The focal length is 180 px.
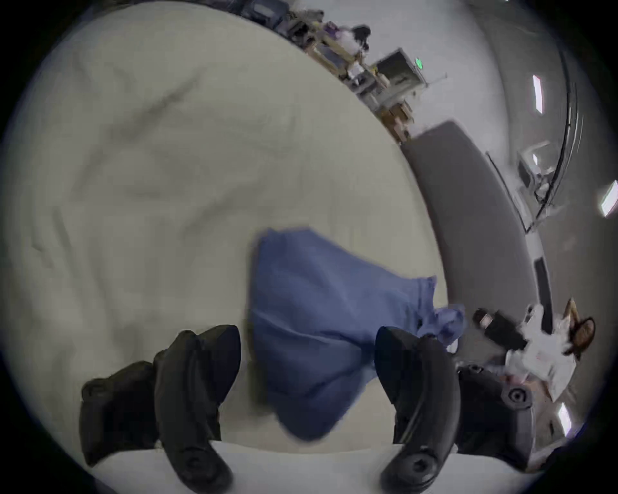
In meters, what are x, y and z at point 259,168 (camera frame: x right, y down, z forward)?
(-0.048, -0.077, 0.162)

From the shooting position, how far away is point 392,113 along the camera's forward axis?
425.1cm

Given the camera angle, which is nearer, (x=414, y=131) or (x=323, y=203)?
(x=323, y=203)

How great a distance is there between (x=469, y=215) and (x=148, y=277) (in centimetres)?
111.1

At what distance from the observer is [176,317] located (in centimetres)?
8.4

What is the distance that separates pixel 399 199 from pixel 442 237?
53.3 centimetres

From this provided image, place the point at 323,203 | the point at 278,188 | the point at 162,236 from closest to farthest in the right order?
the point at 162,236, the point at 278,188, the point at 323,203

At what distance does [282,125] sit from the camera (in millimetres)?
210

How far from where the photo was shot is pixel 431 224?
865mm

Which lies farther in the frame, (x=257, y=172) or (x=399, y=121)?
(x=399, y=121)

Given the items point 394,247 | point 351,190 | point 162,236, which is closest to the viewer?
point 162,236

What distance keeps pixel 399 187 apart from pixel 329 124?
35.2cm

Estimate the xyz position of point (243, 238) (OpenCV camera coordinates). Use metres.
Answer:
(-0.050, -0.007, 0.132)

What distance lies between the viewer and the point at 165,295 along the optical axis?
0.083 meters

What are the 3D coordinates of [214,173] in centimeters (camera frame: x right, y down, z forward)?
(-7.7, -6.0, 12.9)

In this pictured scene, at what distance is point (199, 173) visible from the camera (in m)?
0.119

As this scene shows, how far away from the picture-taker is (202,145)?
0.413 ft

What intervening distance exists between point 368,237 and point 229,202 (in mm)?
204

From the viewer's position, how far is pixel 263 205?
15.3 centimetres

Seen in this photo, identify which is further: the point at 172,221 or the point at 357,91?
the point at 357,91

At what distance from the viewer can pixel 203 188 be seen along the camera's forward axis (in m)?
0.119

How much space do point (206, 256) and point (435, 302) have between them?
2.135 ft

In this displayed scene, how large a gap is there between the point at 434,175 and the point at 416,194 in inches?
11.69
